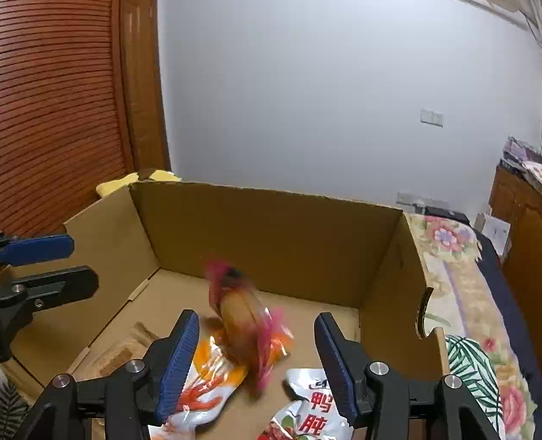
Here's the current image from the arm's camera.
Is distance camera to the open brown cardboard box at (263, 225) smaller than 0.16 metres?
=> No
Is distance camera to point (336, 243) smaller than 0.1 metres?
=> No
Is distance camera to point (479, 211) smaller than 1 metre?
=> No
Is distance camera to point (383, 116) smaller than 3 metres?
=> Yes
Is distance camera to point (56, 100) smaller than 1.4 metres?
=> Yes
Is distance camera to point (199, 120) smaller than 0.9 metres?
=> No
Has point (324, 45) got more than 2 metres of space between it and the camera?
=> No
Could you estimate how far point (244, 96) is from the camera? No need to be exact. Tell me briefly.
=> 1.7 metres, roughly.
